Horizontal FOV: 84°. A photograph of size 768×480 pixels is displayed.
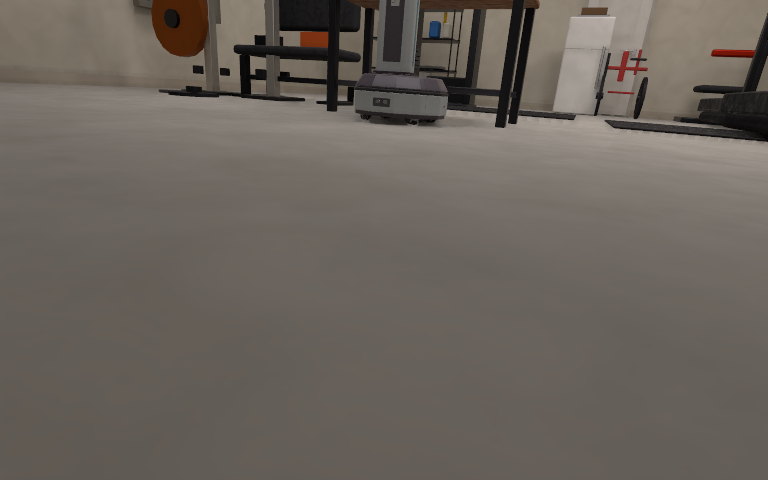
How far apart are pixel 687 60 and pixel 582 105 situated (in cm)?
196.0

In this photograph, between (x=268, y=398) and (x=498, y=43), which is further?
(x=498, y=43)

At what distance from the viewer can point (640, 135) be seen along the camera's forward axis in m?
2.842

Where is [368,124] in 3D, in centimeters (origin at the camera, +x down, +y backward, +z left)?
(-59.4, -220.7, 8.0)

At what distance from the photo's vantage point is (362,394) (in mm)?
261

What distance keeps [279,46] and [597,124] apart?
3.089 m

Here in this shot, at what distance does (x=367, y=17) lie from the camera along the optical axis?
130.39 inches

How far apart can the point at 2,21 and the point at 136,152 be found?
4565 millimetres

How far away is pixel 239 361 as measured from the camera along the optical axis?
0.284m

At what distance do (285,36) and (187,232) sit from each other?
8.127 metres

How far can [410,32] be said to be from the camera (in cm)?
224.6

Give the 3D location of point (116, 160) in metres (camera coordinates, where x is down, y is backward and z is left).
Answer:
(-0.165, -0.891, 0.555)

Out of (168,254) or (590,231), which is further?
(590,231)

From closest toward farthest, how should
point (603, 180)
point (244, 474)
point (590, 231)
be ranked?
point (244, 474)
point (590, 231)
point (603, 180)

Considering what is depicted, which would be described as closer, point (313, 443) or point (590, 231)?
point (313, 443)

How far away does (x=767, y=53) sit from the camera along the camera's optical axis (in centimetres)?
595.2

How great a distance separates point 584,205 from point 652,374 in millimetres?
539

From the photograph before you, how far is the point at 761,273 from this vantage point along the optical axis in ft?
1.668

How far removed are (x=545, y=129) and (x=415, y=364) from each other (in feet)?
9.192

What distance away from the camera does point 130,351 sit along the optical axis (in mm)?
286

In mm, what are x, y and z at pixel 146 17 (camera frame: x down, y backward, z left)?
(-2708, -5219, 2890)

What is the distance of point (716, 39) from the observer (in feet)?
22.045

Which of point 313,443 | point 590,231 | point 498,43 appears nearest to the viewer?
point 313,443
